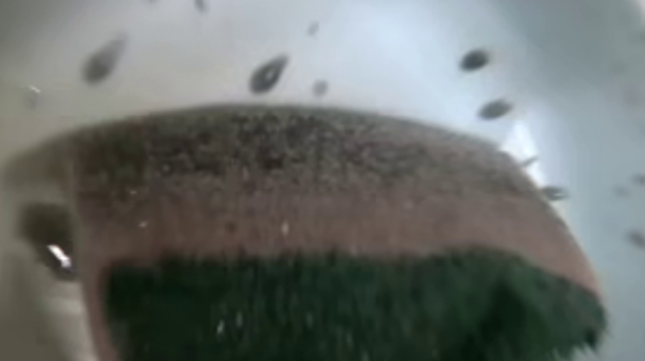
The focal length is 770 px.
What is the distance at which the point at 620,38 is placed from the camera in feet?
0.257

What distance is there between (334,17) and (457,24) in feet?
0.046

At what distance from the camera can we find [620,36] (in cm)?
7.8

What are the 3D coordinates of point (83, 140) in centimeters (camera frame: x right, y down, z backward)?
(-2.5, -0.4, -8.0)

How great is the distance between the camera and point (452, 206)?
7.1 centimetres

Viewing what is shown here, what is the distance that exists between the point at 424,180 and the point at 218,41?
0.026 m

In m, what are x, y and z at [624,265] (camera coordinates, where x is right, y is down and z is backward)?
(0.038, 0.011, -0.102)

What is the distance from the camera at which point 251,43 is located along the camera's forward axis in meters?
0.082

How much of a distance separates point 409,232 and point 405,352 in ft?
0.033

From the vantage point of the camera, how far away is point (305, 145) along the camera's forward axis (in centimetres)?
8.0

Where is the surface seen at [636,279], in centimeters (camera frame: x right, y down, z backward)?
(3.9, 1.3, -10.2)

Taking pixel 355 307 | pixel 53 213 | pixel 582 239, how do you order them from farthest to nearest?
pixel 582 239
pixel 53 213
pixel 355 307

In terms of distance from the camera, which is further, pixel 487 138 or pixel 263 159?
pixel 487 138

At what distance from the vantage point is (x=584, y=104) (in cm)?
8.9

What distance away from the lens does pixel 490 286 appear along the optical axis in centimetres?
6.5

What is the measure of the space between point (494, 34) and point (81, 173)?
47 mm

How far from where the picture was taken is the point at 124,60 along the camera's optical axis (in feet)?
0.255

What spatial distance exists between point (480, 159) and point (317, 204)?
2.6cm

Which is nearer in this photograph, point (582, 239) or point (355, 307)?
point (355, 307)

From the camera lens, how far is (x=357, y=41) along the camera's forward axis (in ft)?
0.284

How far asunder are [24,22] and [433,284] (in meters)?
0.045

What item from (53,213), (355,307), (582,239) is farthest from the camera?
(582,239)
